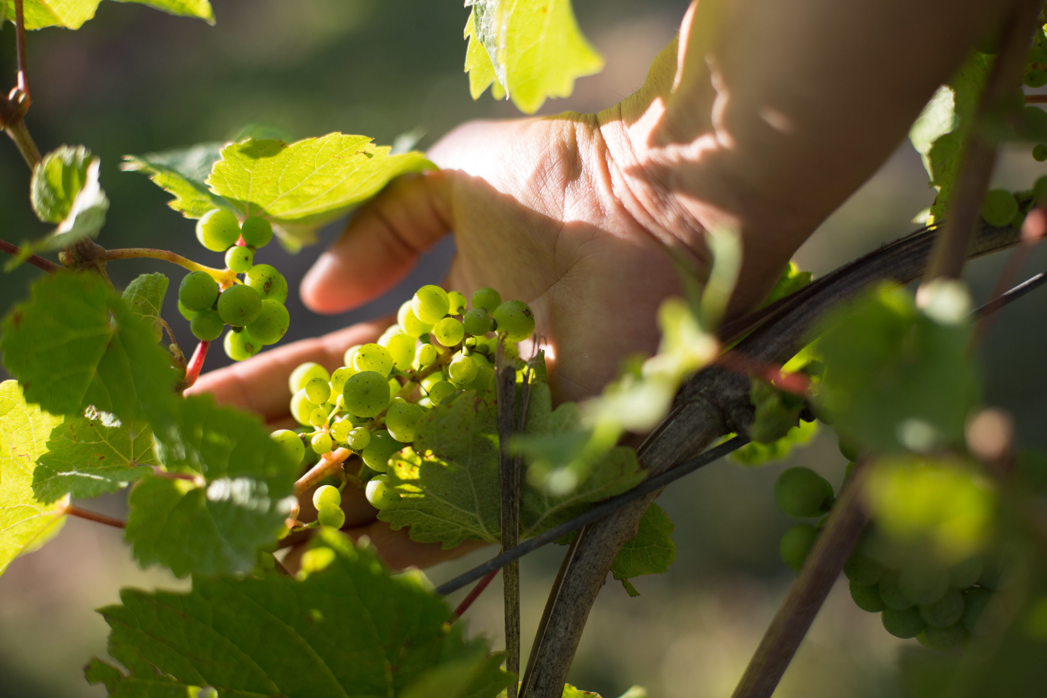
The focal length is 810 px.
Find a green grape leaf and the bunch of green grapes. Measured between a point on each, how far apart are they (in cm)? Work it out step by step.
Green grape leaf: at (472, 474), depth ≈ 23.2 cm
Bunch of green grapes: at (401, 380), depth ≈ 28.0 cm
Gap across the image ≈ 3.7 cm
Depth gap = 28.0 − 23.2 = 4.8 cm
Total distance = √(gap across the image² + depth gap²) = √(3.7² + 4.8²) = 6.1 cm
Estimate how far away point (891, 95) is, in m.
0.229
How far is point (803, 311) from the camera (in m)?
0.222
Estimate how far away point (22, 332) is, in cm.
20.8
